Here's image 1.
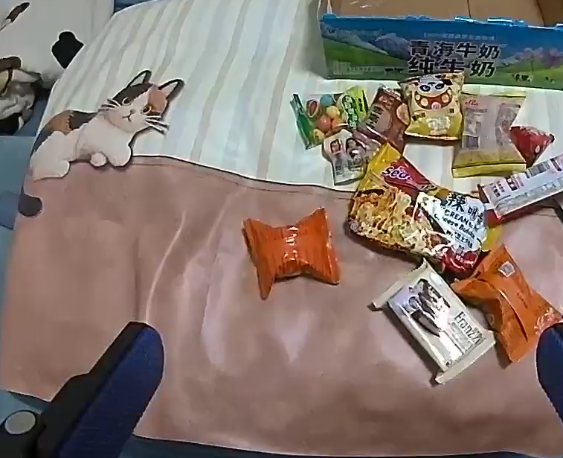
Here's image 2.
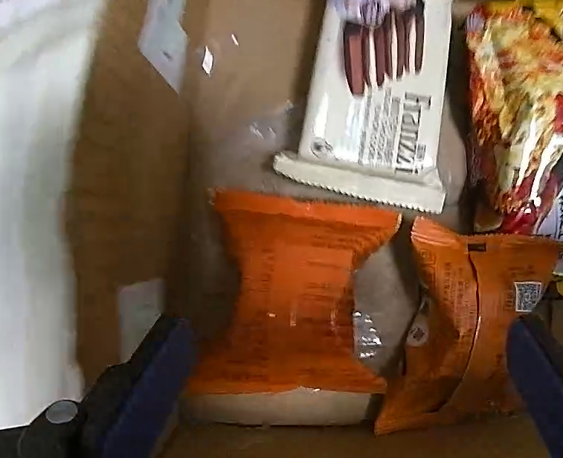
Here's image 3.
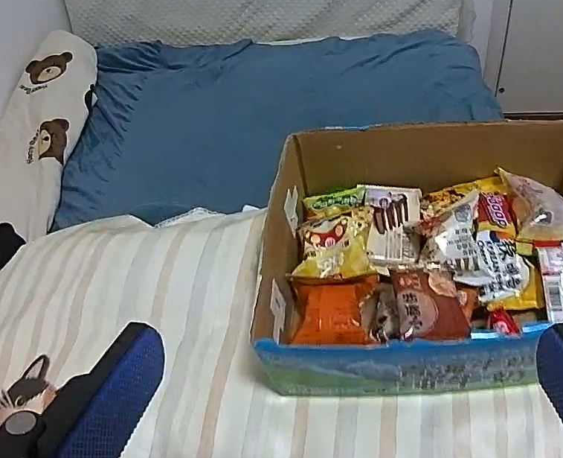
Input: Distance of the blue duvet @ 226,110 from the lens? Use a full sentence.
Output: The camera is separated from the blue duvet @ 226,110 by 121.2 cm.
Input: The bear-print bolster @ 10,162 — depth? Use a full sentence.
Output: From the viewpoint of this photo, the bear-print bolster @ 10,162 is 100.9 cm away.
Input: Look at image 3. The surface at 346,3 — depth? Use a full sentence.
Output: The surface at 346,3 lies at roughly 137.7 cm from the camera.
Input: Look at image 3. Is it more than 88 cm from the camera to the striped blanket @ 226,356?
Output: No
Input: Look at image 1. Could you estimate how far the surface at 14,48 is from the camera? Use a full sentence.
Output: From the lens, the surface at 14,48 is about 87.2 cm away.
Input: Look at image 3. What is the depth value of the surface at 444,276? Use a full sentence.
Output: The scene depth at the surface at 444,276 is 36.9 cm.
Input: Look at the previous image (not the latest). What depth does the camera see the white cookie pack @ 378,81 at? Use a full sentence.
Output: Relative to the camera, the white cookie pack @ 378,81 sits at a depth of 18.5 cm.
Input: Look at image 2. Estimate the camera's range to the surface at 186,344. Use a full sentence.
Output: The surface at 186,344 has a depth from the camera of 10.7 cm.
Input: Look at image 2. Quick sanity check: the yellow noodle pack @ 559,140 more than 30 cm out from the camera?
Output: No
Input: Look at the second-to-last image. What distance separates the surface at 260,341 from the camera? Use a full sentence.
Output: The surface at 260,341 has a depth from the camera of 18.4 cm.
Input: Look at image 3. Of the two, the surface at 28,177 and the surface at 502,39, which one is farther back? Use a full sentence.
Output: From the camera's viewpoint, the farther of the surface at 28,177 and the surface at 502,39 is the surface at 502,39.
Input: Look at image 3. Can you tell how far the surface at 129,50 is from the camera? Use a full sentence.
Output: The scene depth at the surface at 129,50 is 141.4 cm.
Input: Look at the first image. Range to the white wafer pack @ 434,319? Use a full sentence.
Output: Measured from the camera, the white wafer pack @ 434,319 is 41.5 cm away.
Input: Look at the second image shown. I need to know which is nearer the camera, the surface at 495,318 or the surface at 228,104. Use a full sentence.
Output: Of the surface at 495,318 and the surface at 228,104, nearest the camera position is the surface at 495,318.
